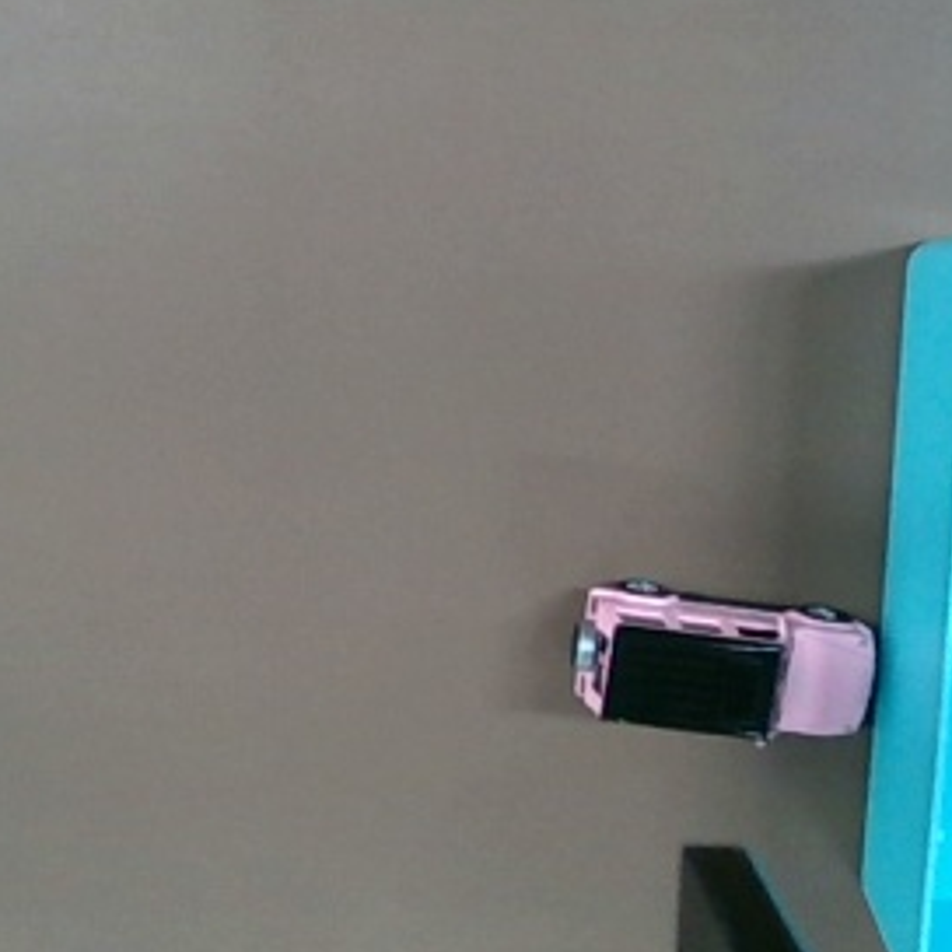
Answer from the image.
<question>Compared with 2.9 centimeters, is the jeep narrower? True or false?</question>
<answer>false</answer>
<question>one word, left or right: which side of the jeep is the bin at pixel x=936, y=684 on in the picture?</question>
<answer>right</answer>
